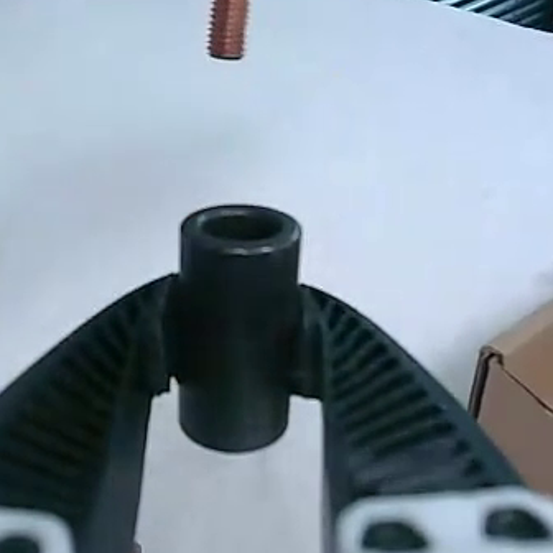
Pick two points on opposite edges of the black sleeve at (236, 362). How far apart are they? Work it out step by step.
Physical size ≈ 4.2 cm
Opposite edges: (236, 206), (236, 451)
Size in the image = 451 − 206 = 245 px
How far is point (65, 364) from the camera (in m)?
0.105
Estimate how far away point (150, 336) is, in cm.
11.5
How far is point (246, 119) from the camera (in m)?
0.382
